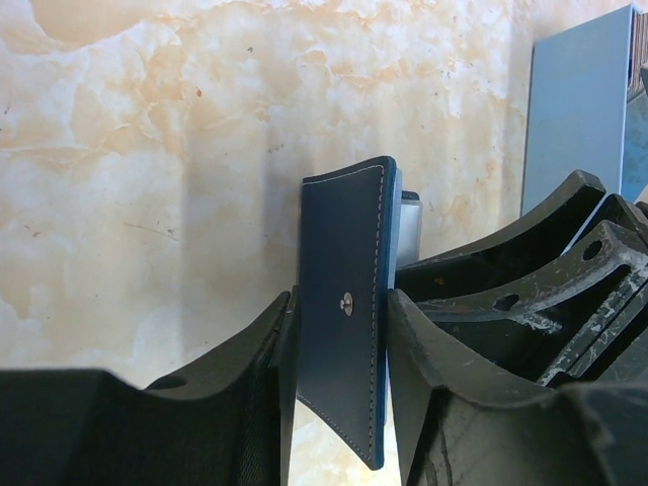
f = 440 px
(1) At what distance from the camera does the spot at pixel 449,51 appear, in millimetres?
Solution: Around 280 mm
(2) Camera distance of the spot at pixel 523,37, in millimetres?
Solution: Around 335 mm
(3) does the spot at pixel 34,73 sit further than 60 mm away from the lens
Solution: Yes
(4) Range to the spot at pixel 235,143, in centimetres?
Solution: Around 19.3 cm
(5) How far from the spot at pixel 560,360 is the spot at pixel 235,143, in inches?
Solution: Around 6.1 in
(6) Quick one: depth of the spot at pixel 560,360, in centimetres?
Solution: Around 14.7 cm
